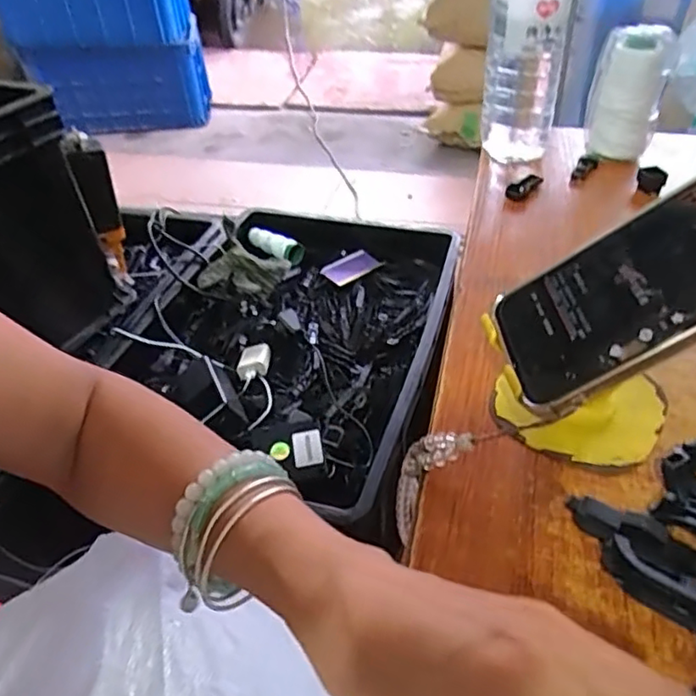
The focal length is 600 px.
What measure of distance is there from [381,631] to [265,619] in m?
0.201

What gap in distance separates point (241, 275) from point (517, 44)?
2.000ft

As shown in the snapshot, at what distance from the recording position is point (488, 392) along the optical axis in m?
0.348

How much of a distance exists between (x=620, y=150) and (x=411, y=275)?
0.496 meters

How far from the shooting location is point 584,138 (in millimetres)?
576

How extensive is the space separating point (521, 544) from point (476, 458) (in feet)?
0.167

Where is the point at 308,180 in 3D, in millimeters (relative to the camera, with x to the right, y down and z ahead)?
(-120, -529, 1886)

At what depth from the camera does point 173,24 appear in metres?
2.063

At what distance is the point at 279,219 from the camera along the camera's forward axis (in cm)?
109.8

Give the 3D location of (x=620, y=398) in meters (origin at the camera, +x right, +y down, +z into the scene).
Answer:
(0.155, 0.029, 0.326)

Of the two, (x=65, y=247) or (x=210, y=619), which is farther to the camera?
(x=65, y=247)

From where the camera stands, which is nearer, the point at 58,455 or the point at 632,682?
the point at 632,682

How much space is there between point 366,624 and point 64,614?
0.180 metres

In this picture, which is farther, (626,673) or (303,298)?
(303,298)

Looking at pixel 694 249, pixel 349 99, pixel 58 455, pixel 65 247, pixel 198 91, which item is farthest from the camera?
pixel 349 99

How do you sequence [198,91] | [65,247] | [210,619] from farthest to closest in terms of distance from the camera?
[198,91], [65,247], [210,619]

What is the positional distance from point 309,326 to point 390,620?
29.61 inches

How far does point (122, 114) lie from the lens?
2.238 metres

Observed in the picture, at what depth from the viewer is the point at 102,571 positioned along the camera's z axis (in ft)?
1.065

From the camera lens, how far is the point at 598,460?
305mm

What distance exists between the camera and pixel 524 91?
52.4 cm

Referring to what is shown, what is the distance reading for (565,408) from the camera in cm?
26.7

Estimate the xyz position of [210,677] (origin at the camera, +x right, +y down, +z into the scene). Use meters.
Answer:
(-0.079, 0.194, 0.368)
